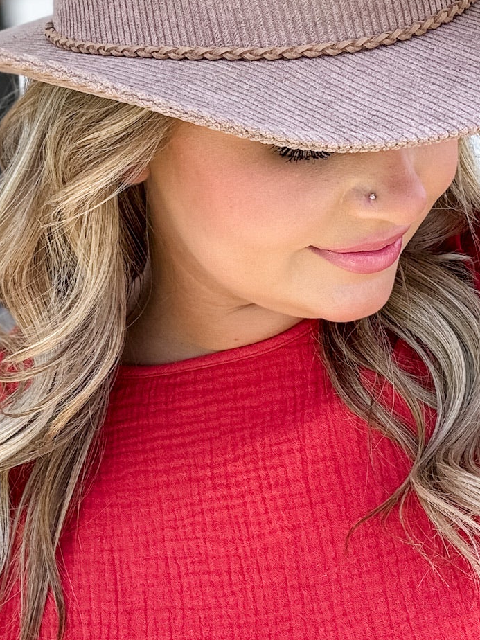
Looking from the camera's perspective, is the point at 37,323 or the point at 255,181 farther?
the point at 37,323

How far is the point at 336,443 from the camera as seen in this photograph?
0.81 meters

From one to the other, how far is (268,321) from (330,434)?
119 millimetres

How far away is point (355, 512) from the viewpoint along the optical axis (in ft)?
2.58

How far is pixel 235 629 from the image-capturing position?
0.75m

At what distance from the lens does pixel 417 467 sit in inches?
30.8

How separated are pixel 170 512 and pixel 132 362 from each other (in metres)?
0.17

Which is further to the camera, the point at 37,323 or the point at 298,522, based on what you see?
the point at 37,323

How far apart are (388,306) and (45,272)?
28 cm

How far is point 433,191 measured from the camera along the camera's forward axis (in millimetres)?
780

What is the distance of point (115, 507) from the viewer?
815 millimetres

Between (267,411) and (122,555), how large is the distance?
0.48ft

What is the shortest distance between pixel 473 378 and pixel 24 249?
37 centimetres

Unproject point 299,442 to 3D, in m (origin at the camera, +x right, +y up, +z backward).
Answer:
(0.04, -0.09, -0.81)

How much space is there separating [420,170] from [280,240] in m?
0.11

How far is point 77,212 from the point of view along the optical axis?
875 mm

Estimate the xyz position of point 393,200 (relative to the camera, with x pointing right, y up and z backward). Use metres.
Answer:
(0.10, 0.08, -0.74)

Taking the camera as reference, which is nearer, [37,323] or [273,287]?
[273,287]

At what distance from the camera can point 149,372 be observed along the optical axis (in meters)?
0.89

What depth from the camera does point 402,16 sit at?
0.72m

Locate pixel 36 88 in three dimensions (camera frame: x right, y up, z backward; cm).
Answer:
(-16, 18, -93)
